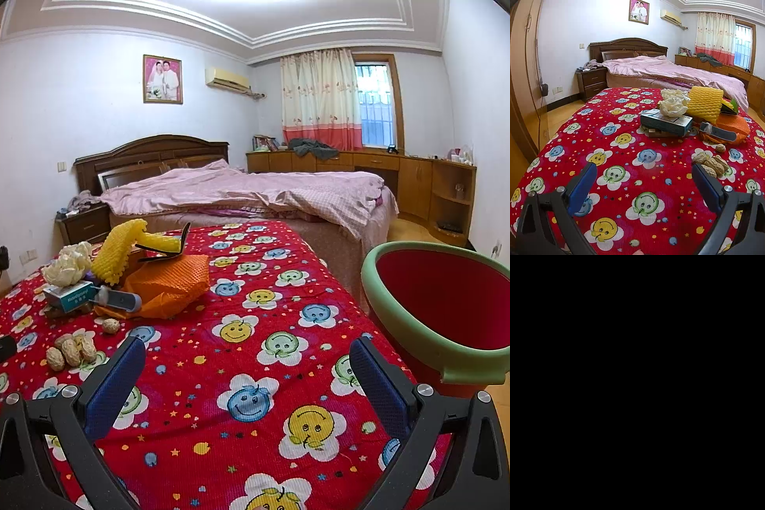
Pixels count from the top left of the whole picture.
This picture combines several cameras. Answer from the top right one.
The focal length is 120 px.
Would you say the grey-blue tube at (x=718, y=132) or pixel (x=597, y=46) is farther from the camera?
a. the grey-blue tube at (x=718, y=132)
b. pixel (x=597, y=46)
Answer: b. pixel (x=597, y=46)
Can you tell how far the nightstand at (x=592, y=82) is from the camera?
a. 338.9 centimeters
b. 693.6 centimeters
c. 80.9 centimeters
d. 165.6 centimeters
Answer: d. 165.6 centimeters
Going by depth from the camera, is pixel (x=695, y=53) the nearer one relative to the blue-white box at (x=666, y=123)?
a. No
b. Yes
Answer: a. No
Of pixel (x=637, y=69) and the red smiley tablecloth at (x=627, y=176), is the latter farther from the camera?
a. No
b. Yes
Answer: a. No
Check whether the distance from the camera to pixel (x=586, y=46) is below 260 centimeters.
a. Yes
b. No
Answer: a. Yes
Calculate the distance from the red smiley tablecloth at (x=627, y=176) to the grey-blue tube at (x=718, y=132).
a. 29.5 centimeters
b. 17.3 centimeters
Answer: b. 17.3 centimeters
